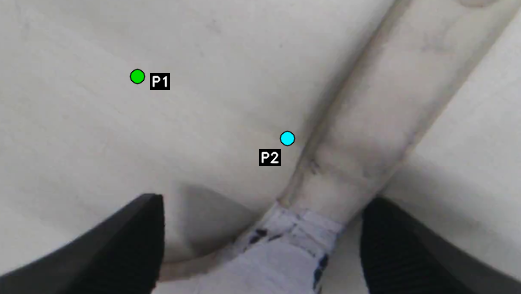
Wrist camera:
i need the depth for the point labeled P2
Approximately 118 millimeters
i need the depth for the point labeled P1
Approximately 124 millimeters
